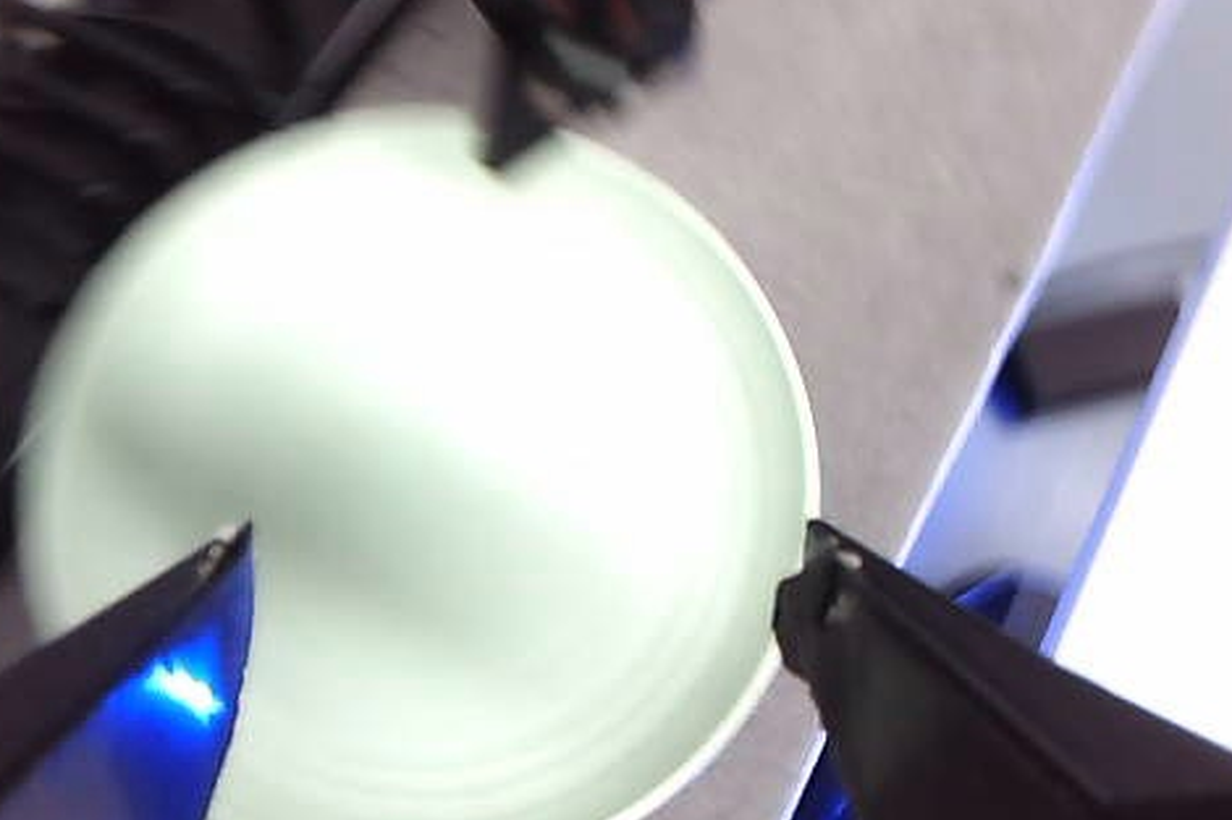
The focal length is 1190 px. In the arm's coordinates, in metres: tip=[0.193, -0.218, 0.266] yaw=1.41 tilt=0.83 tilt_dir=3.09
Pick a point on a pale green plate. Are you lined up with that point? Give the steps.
Pale green plate: at (496, 407)
Where the gripper would land if lowered vertically: (614, 760)
Gap right in the picture ≈ -0.029 m
Gap up in the picture ≈ 0.092 m
Picture right, in the arm's axes = (cos(yaw), sin(yaw)) = (cos(1.41), sin(1.41)) = (0.160, 0.987)
Picture up, in the arm's axes = (-sin(yaw), cos(yaw)) = (-0.987, 0.160)
Move = gap right * picture right + gap up * picture up = -0.029 * (0.160, 0.987) + 0.092 * (-0.987, 0.160) = (-0.095, -0.014) m
Target = tip + move = (0.193, -0.218) + (-0.095, -0.014) = (0.098, -0.232) m
Distance to move = sqrt((-0.095)^2 + (-0.014)^2) = 0.096 m
Lined up (within 0.02 m)? 0.096 >= 0.02, so no
